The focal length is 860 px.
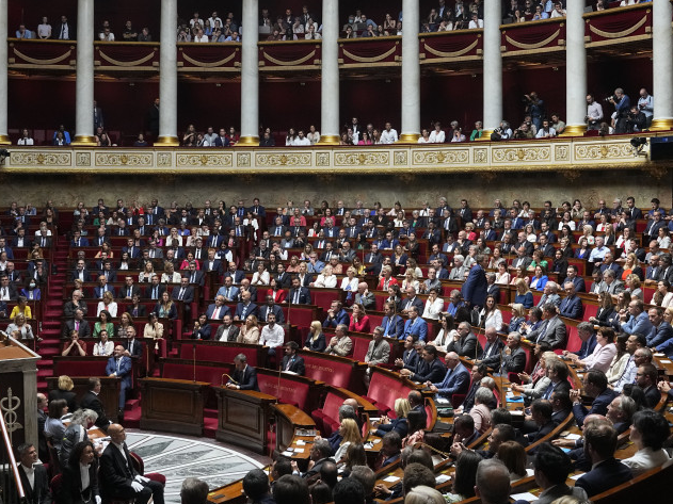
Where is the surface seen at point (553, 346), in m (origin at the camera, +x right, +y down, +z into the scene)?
(2.75, 1.20, 10.99)

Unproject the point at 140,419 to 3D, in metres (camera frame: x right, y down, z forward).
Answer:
(-3.08, 2.63, 13.51)

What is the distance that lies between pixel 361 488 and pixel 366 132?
2091cm

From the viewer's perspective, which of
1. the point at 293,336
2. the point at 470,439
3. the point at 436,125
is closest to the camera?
the point at 470,439

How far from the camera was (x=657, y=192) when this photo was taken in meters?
19.7

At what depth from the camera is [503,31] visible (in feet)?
74.5

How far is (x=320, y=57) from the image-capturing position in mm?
24802

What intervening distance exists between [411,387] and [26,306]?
7.97 m

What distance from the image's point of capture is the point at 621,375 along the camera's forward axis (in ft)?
28.2

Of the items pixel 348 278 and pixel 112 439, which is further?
pixel 348 278

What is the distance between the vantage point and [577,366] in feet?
31.1

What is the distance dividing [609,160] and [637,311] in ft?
33.0

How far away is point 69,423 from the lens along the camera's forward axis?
8.83m

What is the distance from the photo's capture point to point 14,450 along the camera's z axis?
802 centimetres

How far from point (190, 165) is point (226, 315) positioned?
378 inches

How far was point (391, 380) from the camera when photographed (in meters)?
11.3

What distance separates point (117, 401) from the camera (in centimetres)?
1330

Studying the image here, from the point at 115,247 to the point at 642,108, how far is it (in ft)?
42.0

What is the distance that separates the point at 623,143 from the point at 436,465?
1436 centimetres

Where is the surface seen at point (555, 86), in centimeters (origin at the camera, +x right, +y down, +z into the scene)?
(631, -478, 2493)

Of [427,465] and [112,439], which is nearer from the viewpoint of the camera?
[427,465]

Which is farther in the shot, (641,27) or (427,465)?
(641,27)

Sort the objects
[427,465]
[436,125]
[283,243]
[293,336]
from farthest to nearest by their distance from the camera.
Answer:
1. [436,125]
2. [283,243]
3. [293,336]
4. [427,465]
